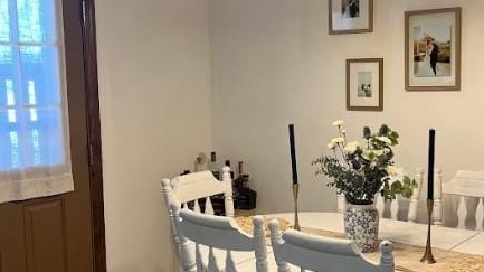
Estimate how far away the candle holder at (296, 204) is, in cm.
299.8
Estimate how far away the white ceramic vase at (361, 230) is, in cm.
260.2
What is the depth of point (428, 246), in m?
2.455
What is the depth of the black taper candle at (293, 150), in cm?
278.5
